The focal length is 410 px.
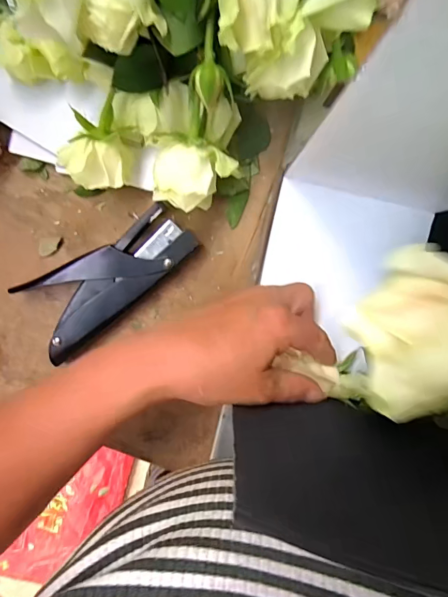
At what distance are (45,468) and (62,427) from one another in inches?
0.82

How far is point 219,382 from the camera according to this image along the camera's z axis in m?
0.22

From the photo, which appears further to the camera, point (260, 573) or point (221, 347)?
point (221, 347)

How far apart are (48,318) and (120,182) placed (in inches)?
5.33

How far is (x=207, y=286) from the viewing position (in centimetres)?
34.8

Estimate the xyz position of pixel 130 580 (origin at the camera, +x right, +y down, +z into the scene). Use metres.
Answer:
(-0.033, 0.100, 0.144)

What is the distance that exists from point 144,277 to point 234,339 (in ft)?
0.42

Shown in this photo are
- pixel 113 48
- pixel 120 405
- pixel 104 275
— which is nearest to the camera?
pixel 120 405

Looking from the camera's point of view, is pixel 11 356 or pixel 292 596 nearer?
pixel 292 596

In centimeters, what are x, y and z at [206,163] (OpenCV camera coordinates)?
(-1.3, -9.7, 29.3)

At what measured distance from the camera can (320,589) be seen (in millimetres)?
147

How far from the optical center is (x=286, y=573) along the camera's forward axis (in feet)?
0.49

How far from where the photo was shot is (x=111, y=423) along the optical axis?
0.22 meters

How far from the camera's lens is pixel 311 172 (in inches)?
13.14

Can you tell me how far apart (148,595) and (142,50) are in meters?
0.29

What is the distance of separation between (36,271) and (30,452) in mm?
181

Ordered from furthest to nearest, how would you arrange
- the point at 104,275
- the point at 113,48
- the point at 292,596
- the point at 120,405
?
the point at 104,275
the point at 113,48
the point at 120,405
the point at 292,596

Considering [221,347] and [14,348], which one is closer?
[221,347]

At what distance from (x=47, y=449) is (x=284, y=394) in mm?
138

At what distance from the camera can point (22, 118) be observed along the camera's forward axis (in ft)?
1.05

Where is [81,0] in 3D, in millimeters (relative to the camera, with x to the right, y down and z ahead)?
(-79, -165, 226)

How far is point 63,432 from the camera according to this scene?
0.700 ft

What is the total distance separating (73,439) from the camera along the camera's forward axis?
214 mm
